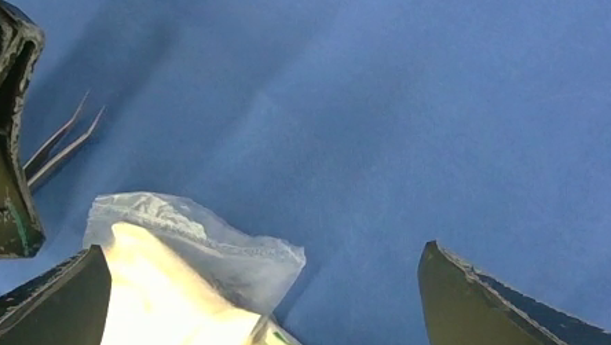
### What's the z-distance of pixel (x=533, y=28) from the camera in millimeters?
283 millimeters.

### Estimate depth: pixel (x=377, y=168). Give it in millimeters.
About 273 millimeters.

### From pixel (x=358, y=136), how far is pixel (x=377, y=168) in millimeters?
Looks like 17 millimeters.

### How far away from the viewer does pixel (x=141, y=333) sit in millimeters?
I'd say 238 millimeters.

